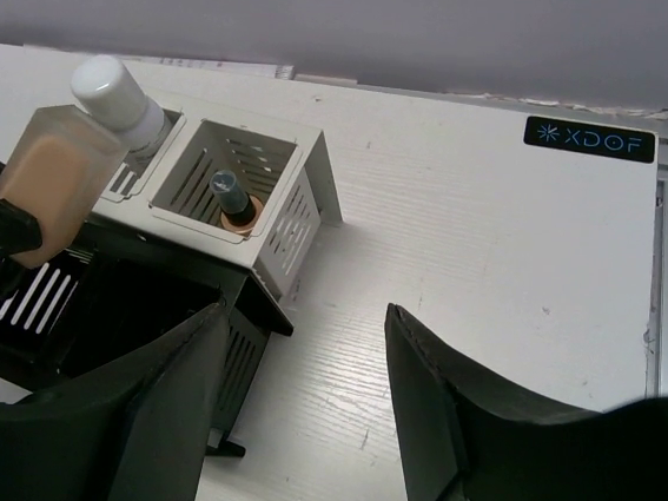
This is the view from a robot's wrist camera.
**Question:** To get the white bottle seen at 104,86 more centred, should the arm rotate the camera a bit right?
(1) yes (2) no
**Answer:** (2)

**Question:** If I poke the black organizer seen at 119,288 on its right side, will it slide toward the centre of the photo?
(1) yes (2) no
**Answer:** (2)

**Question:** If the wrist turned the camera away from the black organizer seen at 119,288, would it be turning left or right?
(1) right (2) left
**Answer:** (1)

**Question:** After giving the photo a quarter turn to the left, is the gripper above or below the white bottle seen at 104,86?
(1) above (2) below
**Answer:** (1)

